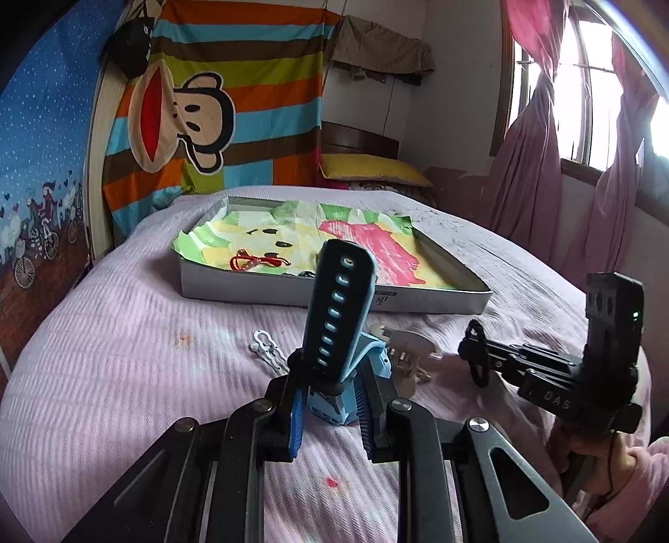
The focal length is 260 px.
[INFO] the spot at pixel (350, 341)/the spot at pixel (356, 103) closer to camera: The spot at pixel (350, 341).
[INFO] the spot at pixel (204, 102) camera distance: 1.068 m.
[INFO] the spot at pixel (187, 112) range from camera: 1.004 m.
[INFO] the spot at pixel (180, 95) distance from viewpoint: 0.934 m.
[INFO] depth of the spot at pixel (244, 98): 1.188 m.
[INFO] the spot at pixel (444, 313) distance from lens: 0.273 m.
